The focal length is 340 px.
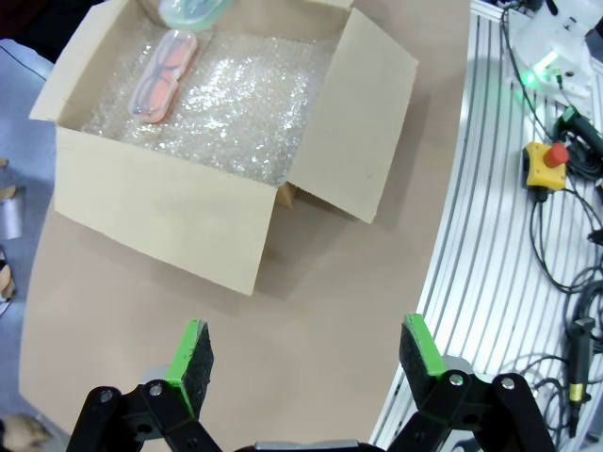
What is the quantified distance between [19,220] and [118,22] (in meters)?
1.716

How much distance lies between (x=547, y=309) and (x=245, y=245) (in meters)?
0.567

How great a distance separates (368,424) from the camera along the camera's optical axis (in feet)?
1.262

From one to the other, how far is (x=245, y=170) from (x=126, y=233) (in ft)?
0.551

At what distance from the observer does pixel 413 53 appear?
44.9cm

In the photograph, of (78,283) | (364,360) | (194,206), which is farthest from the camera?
(78,283)

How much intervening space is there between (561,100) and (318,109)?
61.1 centimetres

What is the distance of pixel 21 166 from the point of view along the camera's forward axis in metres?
1.534

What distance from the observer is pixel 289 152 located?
1.401ft

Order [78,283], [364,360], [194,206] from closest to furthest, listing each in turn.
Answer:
[194,206] → [364,360] → [78,283]

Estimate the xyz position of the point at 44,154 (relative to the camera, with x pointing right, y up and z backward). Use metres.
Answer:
(-1.444, 0.430, -1.518)

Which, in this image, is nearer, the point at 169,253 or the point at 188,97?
the point at 169,253

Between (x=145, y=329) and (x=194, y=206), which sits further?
(x=145, y=329)

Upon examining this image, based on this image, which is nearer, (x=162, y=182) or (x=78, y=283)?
(x=162, y=182)

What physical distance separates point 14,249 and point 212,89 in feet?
6.007

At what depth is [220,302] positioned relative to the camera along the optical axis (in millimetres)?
423

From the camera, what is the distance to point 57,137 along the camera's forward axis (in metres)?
0.383

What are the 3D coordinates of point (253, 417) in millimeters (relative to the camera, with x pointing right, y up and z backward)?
(-61, -243, -398)

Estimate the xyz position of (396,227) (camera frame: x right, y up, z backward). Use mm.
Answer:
(119, 5, -417)

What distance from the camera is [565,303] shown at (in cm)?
50.7

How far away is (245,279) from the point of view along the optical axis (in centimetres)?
30.6

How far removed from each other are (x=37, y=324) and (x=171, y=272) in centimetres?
29.3

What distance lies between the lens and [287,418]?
1.294 feet
